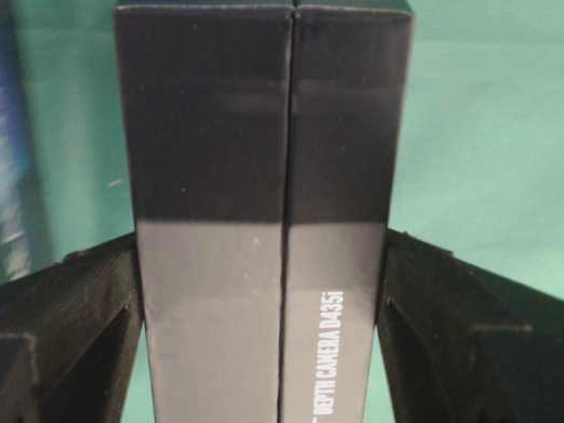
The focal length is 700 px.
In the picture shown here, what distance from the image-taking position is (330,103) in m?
0.120

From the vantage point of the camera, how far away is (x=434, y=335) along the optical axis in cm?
11.0

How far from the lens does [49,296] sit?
0.349 ft

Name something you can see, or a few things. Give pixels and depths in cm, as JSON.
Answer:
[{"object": "box", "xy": [262, 172], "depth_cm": 12.6}]

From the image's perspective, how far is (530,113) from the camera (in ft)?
0.918

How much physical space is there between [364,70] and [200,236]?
0.043 metres

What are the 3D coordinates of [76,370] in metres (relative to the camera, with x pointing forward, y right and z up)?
(0.124, -0.037, -0.028)

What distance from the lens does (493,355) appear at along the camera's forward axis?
8.8cm

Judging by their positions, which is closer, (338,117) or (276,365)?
(338,117)

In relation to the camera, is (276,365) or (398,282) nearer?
(398,282)

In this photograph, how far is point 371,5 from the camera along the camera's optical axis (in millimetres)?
116

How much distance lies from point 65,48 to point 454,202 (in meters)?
0.165

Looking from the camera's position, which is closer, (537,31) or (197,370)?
(197,370)

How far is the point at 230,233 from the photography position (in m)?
0.134

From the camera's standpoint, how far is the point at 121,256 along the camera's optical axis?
0.130 m

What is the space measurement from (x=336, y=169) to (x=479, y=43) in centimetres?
16.2

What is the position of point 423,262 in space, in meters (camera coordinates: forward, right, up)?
(0.124, 0.025, -0.009)

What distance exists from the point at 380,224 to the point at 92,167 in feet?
0.563
